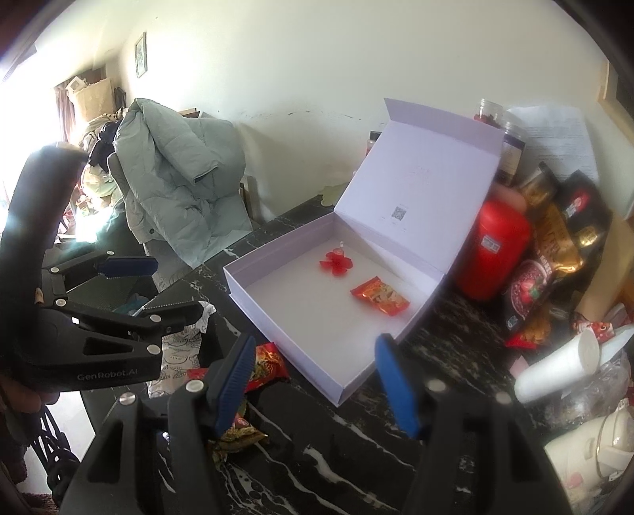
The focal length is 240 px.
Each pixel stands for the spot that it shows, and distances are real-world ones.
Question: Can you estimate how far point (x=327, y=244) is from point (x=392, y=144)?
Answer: 223 millimetres.

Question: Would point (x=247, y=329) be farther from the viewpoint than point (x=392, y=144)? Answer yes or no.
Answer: No.

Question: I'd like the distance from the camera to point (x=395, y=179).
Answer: 370 millimetres.

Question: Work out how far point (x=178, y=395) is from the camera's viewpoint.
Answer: 67 millimetres.

